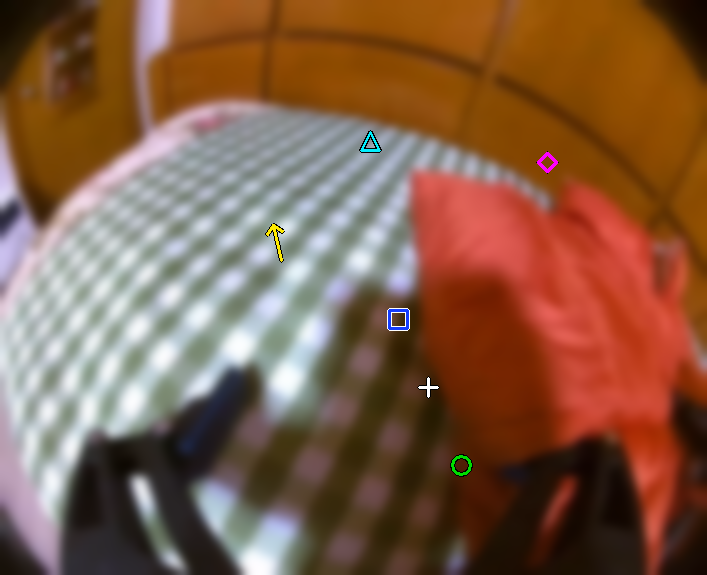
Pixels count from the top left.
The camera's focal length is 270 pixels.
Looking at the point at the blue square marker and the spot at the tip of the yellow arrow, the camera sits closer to the point at the blue square marker.
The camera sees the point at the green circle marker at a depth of 10.1 cm.
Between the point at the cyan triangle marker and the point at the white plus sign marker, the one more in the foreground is the point at the white plus sign marker.
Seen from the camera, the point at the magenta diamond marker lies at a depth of 32.3 cm.
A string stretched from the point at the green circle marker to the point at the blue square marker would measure 8.3 cm.
